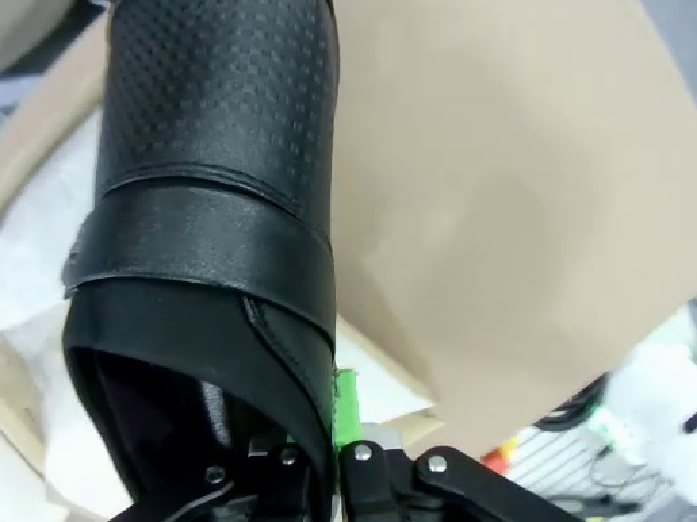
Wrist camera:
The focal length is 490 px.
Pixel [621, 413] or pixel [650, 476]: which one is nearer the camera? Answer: pixel [621, 413]
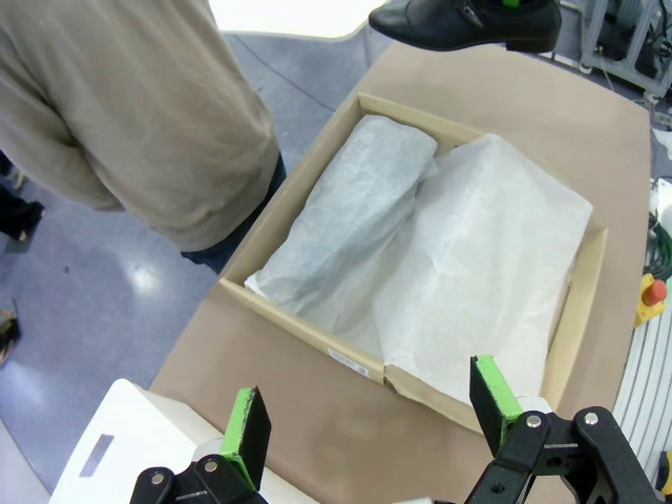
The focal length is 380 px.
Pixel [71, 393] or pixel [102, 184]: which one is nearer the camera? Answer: pixel [102, 184]
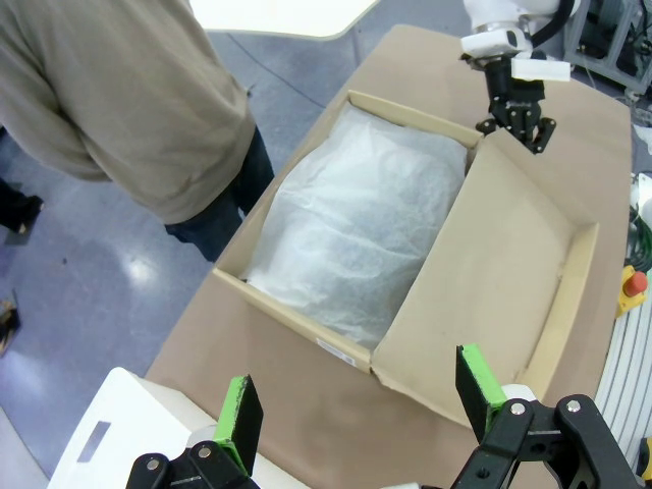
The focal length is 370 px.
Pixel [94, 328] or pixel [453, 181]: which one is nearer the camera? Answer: pixel [453, 181]
